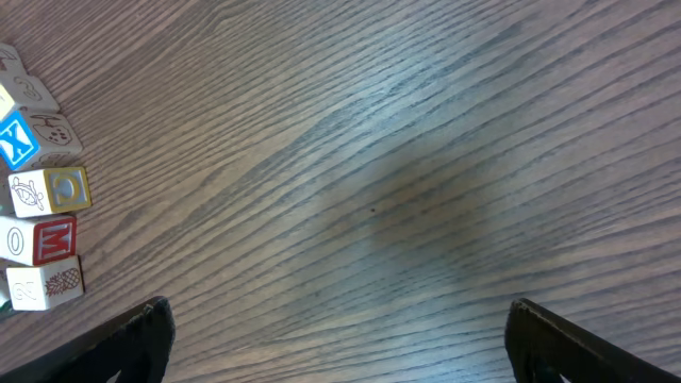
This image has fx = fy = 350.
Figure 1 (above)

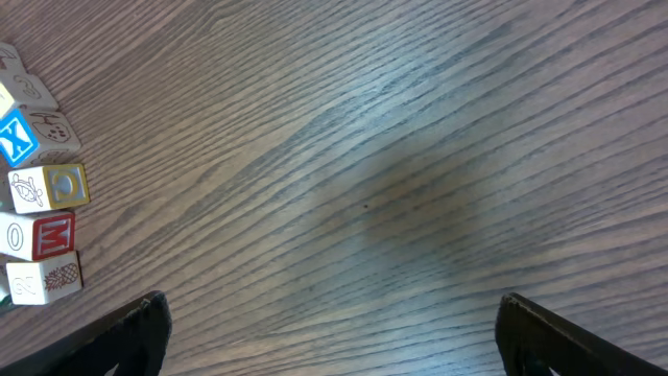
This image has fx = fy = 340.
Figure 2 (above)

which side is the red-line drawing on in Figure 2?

left

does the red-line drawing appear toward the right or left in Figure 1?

left

